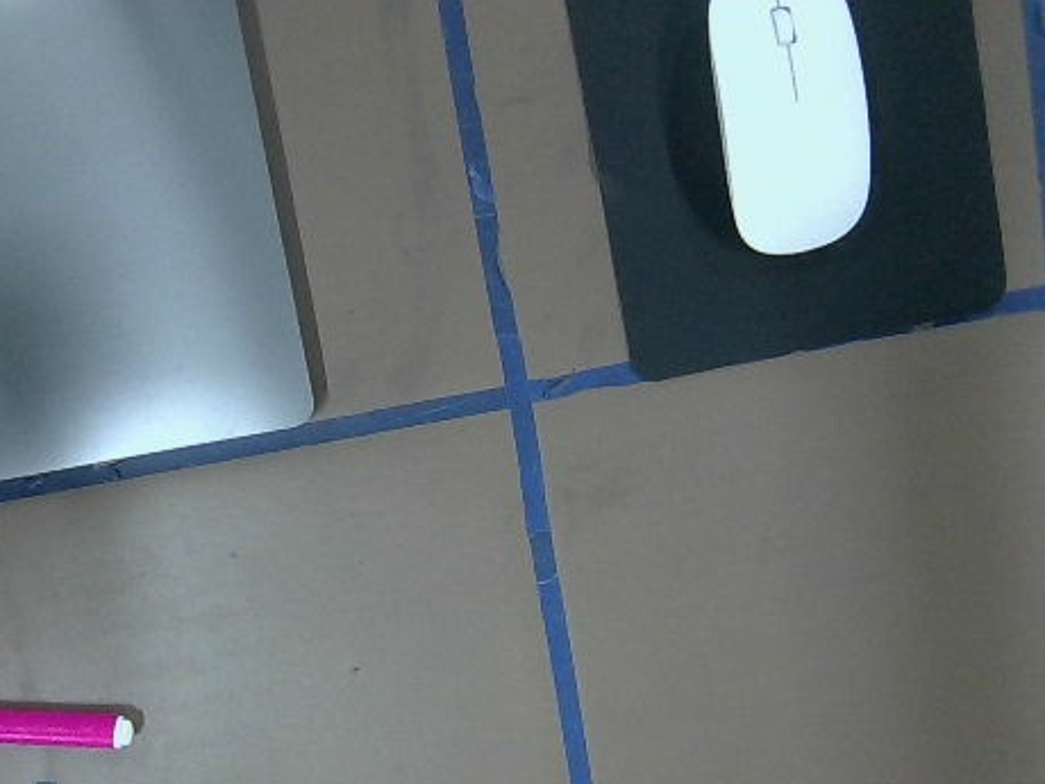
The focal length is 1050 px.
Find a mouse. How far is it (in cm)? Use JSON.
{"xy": [787, 71], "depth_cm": 42.0}
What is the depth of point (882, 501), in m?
0.472
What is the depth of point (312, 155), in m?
0.444
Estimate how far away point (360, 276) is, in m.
0.453
